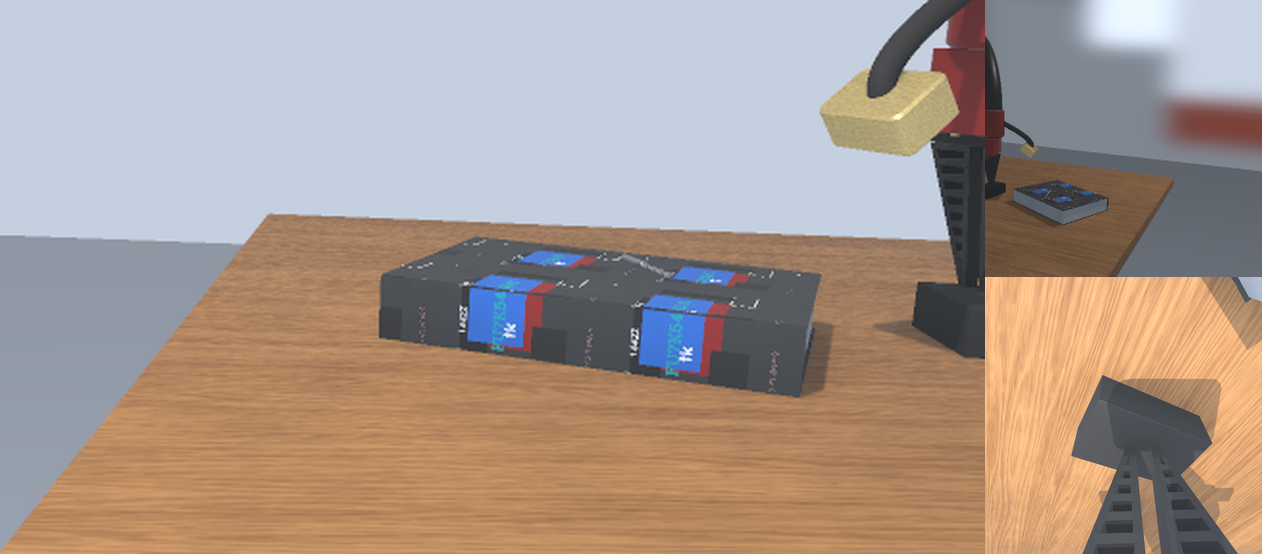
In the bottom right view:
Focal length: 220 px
[INFO] the point at 1220,391 to the block at 1138,427 dist: 5.9 centimeters
[INFO] dist the point at 1021,339 to the point at 1259,474: 20.5 centimeters
[INFO] farther from lens, the block at 1138,427 or the point at 1259,474: the point at 1259,474
